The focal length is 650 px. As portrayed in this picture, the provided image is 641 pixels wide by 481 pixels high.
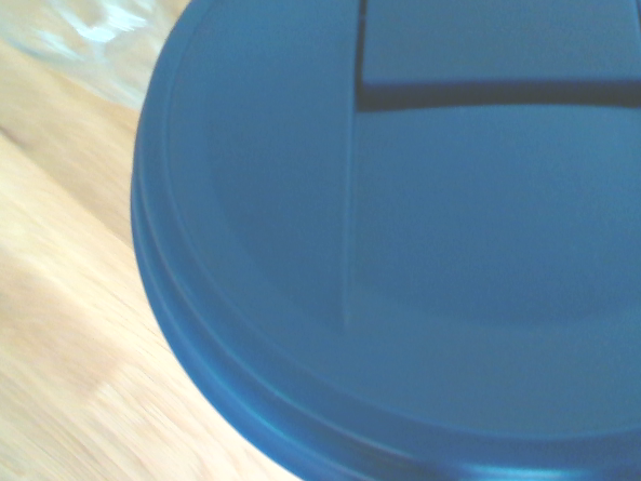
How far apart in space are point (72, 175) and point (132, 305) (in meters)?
0.10

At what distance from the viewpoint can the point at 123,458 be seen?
1.486 feet

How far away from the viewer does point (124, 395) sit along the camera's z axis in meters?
0.45

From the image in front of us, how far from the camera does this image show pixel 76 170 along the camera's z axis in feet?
1.49

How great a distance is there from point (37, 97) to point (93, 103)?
39mm

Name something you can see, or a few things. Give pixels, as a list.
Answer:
- blue lid [419, 235]

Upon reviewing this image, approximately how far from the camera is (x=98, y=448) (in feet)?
1.49

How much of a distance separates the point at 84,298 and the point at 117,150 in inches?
4.13

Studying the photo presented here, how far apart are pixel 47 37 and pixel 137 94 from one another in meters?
0.07

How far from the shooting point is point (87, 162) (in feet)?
1.49

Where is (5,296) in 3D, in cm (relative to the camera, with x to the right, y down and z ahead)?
(-21.8, 3.9, 45.5)

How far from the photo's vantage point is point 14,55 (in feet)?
1.50

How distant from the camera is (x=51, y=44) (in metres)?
0.46

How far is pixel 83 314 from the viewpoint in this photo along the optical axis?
17.80 inches

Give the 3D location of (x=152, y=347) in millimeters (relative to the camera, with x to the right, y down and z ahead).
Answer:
(-115, 74, 451)
